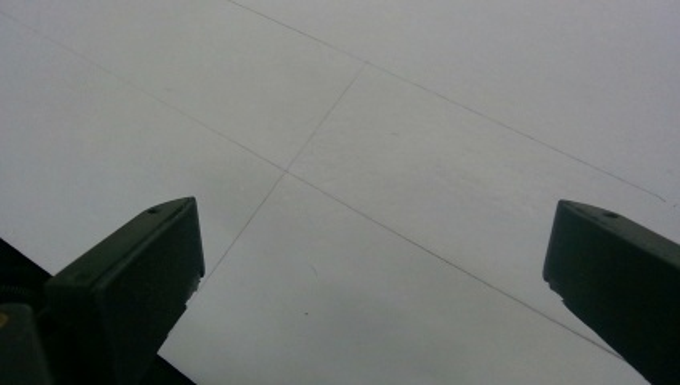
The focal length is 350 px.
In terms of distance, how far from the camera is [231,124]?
210mm

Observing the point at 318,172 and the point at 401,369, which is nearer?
the point at 401,369

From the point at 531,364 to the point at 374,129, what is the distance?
0.476 feet

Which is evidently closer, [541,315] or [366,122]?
[541,315]

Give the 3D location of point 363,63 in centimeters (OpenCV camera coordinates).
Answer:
(1.6, -8.4, 22.8)

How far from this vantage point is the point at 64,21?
0.242 meters

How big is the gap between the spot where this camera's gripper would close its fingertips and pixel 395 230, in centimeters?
7.7

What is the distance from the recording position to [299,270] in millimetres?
177

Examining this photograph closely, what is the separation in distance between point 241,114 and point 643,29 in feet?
0.917

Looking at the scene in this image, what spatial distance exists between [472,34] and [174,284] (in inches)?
9.54

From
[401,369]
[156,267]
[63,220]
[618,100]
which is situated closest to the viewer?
[156,267]

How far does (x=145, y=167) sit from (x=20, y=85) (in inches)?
4.26

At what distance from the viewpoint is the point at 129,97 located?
217 millimetres

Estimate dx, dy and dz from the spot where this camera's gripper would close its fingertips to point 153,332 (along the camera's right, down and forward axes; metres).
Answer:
(-0.046, 0.021, -0.043)

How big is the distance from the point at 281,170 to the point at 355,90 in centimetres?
7.1

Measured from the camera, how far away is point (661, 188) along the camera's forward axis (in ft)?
0.640

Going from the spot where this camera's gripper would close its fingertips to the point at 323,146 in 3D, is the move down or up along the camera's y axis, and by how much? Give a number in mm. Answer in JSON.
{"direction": "up", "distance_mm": 33}

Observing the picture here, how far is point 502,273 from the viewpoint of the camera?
0.177 meters

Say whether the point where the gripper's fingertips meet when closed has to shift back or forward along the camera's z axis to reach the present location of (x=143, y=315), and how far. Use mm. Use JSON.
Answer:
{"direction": "back", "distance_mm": 47}

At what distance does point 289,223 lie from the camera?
0.187 m

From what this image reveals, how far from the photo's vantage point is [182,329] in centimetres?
16.6

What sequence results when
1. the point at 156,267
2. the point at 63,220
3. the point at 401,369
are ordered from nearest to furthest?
1. the point at 156,267
2. the point at 401,369
3. the point at 63,220

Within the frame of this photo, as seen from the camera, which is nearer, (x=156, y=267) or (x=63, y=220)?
(x=156, y=267)

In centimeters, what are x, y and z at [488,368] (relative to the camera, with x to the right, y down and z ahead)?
(6.9, 8.2, 16.1)

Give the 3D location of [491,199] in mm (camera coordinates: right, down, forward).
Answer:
(84, 4, 192)

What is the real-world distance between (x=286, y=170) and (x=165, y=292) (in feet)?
0.424

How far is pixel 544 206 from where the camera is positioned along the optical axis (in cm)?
19.1
